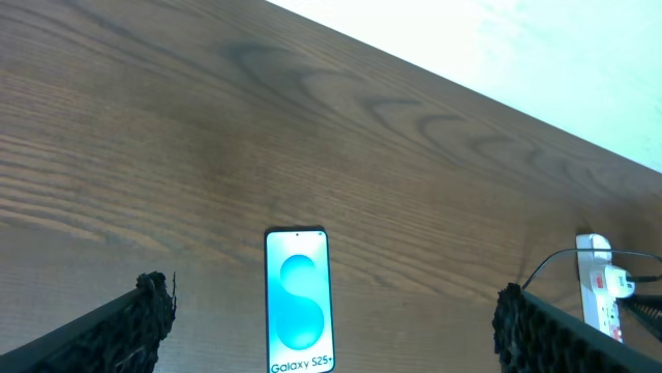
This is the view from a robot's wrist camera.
The picture puts the surface at <464, 102> at a depth of 566 millimetres.
Between the surface at <501, 323> and the surface at <126, 45>, the nearer to the camera turns out to be the surface at <501, 323>.
Seen from the camera, the surface at <66, 332> lies at a depth of 66 millimetres.
